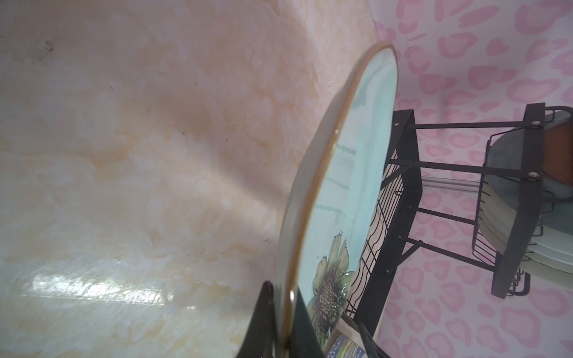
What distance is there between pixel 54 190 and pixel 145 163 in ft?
0.194

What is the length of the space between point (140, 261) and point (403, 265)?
0.896 metres

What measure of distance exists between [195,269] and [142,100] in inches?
6.56

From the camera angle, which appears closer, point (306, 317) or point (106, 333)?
point (306, 317)

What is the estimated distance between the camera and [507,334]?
1.871 ft

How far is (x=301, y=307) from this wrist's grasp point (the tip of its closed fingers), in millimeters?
22

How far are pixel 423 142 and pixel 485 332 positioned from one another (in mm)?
565

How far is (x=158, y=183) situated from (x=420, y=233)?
0.939 metres

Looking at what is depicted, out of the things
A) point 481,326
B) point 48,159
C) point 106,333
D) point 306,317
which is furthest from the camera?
point 481,326

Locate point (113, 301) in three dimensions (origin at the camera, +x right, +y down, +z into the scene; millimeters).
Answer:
(-145, 101, 176)

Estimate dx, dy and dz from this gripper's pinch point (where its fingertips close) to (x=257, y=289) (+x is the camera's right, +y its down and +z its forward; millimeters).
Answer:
(-29, 99, 195)

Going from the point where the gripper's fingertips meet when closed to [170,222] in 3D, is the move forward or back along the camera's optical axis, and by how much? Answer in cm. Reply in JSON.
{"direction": "forward", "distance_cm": 10.6}

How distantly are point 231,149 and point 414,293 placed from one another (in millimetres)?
855

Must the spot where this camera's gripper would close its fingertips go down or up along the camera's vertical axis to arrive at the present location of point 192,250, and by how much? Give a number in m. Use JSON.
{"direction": "down", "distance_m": 0.023}

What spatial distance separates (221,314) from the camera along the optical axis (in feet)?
0.831

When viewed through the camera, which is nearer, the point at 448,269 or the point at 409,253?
the point at 409,253

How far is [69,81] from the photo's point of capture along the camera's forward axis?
14.2 centimetres

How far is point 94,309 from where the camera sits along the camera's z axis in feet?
0.551

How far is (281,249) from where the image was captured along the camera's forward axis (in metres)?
0.076

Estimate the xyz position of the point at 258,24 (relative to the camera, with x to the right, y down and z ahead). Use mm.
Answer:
(-24, -173, 240)

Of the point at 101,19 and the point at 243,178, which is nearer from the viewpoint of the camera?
the point at 101,19

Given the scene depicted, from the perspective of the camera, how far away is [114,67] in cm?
15.8

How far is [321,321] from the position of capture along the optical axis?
0.502 feet

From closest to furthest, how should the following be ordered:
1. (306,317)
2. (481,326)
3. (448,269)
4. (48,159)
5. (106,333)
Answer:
1. (306,317)
2. (48,159)
3. (106,333)
4. (481,326)
5. (448,269)

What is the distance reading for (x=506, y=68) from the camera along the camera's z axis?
16.64 inches

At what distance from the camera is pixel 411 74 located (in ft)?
1.697

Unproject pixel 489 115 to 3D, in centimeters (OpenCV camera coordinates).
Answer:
(54.9, -15.5, 52.0)
